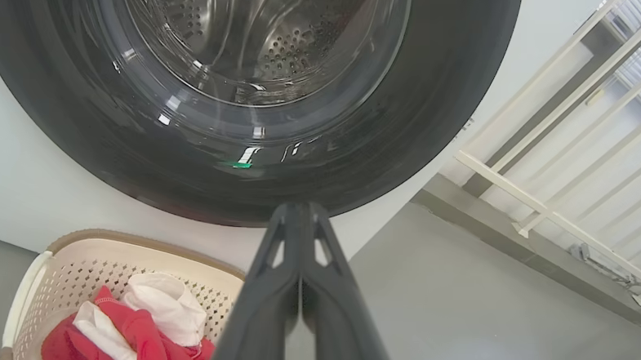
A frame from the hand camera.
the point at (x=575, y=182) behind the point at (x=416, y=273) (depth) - 44.2 cm
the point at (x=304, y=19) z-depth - 43.6 cm
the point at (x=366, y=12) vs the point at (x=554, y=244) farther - the point at (x=554, y=244)
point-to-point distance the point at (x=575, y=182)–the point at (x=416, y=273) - 92.6 cm
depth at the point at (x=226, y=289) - 57.0 cm
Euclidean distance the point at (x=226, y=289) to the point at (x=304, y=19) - 38.2 cm
